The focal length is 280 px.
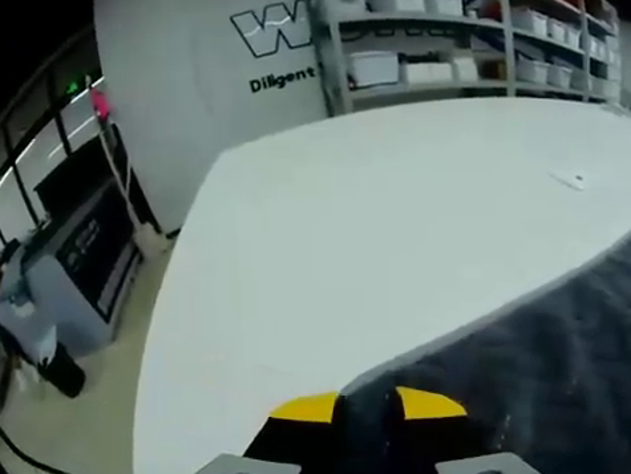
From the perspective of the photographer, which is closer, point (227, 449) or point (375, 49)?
point (227, 449)

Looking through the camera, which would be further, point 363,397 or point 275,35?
point 275,35

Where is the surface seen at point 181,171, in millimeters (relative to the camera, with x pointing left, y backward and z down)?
(1119, -2105, -551)

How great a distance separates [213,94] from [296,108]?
721 millimetres

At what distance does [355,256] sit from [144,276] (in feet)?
7.266

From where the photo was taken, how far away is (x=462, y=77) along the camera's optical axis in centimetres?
195.2

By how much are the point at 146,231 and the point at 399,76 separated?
239.0cm

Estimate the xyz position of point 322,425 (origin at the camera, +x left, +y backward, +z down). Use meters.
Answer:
(0.000, -0.078, 0.061)

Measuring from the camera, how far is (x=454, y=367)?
0.366 feet

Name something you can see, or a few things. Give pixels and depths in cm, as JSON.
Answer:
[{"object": "broad white counter", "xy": [371, 215], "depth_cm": 24.8}]

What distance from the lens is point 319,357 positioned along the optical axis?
0.469 ft

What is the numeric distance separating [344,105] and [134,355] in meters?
1.960

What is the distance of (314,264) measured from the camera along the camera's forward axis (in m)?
0.211

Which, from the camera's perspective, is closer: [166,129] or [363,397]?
[363,397]

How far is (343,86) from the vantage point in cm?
161.2

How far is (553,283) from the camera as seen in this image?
5.14 inches

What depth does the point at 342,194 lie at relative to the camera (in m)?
0.299

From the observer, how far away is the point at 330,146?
1.555ft
